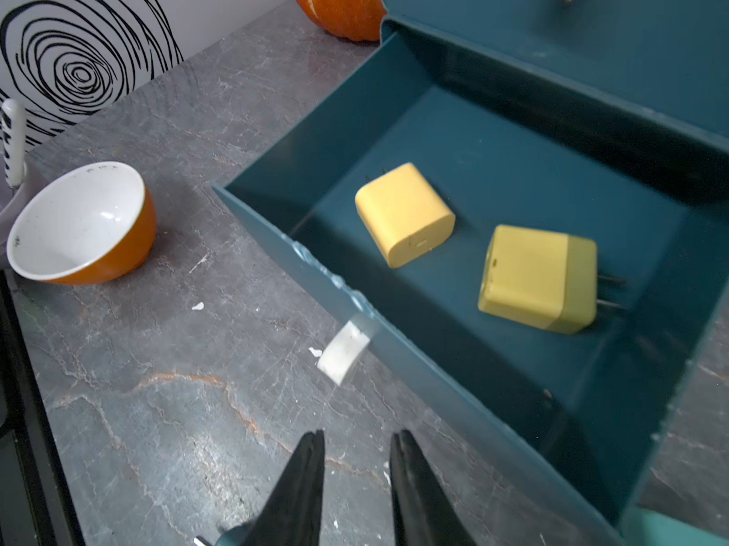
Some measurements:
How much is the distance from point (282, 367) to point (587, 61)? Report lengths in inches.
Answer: 9.5
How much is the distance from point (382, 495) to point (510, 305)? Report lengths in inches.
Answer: 5.6
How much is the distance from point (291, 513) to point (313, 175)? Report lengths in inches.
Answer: 6.4
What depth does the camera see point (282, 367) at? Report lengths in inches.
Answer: 9.5
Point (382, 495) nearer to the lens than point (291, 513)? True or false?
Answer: false
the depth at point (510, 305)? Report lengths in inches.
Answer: 5.7
